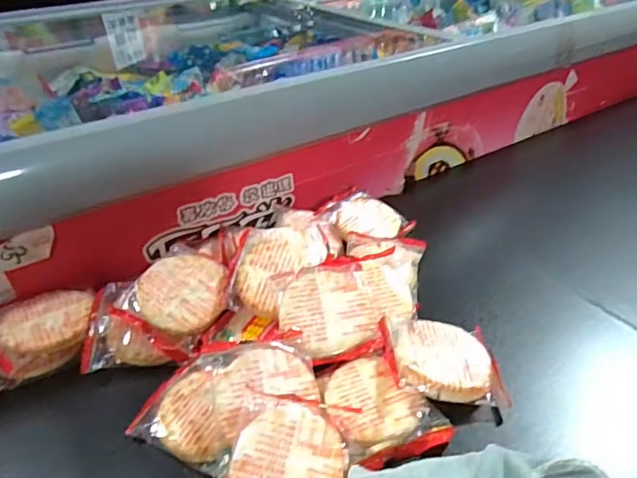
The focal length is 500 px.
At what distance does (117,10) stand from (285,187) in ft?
4.95

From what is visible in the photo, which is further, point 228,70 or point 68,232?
point 228,70

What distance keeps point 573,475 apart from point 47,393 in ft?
1.43

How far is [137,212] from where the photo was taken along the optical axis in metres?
0.61

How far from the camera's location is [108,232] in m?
0.58

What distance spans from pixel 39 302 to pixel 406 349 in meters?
0.36

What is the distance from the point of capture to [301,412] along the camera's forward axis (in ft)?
1.17

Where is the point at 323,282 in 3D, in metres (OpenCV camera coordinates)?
(0.005, 0.040, 0.453)

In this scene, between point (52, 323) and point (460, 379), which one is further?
point (52, 323)

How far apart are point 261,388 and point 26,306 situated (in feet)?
0.90

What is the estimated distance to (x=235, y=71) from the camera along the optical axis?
0.95 metres

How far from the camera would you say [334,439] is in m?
0.35

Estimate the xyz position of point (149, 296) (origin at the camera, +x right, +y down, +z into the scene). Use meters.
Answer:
(-0.154, 0.053, 0.465)

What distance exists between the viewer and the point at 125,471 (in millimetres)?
378

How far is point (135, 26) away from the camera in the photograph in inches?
71.66

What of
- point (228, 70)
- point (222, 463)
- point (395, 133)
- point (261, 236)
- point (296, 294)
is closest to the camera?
point (222, 463)

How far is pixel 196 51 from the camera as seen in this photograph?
1.04 m

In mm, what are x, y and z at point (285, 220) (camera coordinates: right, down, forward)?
(-38, -22, 576)

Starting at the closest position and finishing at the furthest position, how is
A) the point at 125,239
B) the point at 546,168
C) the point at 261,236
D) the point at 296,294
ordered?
the point at 296,294, the point at 261,236, the point at 125,239, the point at 546,168

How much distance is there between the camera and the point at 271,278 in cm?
47.3

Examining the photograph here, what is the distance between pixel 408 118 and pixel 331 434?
1.464 feet

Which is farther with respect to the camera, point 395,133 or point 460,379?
point 395,133

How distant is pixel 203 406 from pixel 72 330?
156 mm
